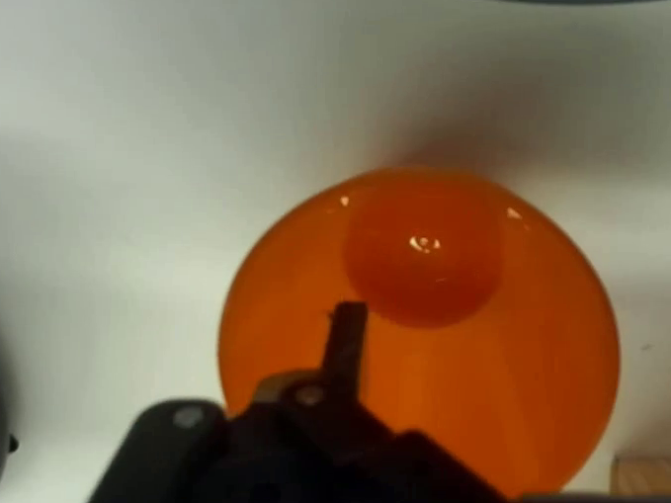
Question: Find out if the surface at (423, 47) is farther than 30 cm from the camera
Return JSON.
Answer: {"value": false}

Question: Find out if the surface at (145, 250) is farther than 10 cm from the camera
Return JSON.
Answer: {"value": true}

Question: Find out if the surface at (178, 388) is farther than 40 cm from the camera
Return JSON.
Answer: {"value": false}

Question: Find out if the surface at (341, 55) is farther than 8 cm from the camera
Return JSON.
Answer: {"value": true}

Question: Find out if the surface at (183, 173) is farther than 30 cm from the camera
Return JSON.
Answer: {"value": false}

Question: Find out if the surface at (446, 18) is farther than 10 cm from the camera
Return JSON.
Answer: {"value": true}

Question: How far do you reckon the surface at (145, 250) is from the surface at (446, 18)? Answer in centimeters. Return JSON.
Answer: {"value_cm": 11.4}

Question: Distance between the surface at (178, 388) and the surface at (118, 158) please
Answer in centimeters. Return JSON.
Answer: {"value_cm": 7.7}

